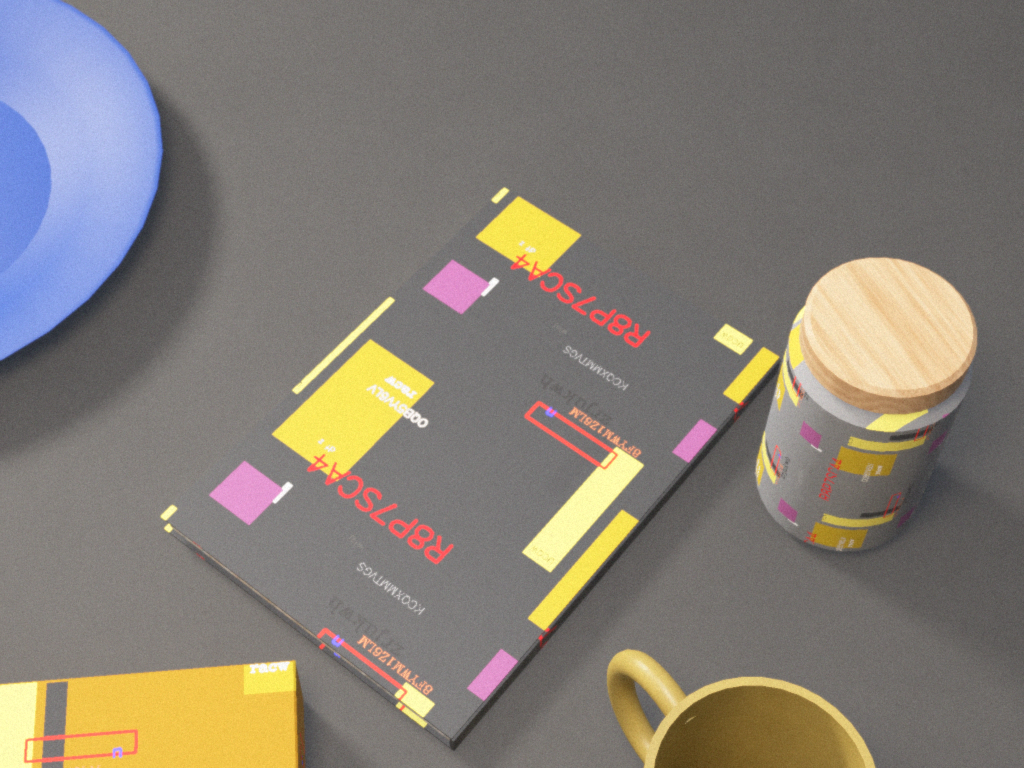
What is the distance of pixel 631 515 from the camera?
2.237 ft

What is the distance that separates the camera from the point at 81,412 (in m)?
0.72

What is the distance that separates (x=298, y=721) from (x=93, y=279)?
0.751 feet

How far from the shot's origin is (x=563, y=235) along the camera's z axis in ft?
2.50

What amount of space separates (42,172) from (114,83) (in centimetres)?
5.4

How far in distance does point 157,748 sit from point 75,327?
222 millimetres

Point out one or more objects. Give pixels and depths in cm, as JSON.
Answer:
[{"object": "book", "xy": [472, 461], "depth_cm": 69.5}, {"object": "jar", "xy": [864, 402], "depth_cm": 59.8}]

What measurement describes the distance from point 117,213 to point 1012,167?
1.373 feet

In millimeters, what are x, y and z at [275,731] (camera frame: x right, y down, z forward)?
(-84, 124, 601)

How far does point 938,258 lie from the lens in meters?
0.77

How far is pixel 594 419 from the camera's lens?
70.7cm

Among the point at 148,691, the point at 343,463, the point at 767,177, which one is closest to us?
the point at 148,691

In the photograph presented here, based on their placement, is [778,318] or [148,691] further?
[778,318]

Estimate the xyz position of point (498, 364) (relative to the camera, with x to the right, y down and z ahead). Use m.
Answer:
(-0.006, -0.008, 0.722)

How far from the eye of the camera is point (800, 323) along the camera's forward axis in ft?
2.06

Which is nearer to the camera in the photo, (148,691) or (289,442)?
(148,691)

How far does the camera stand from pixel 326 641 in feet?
2.13

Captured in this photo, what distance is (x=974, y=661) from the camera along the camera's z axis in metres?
0.66
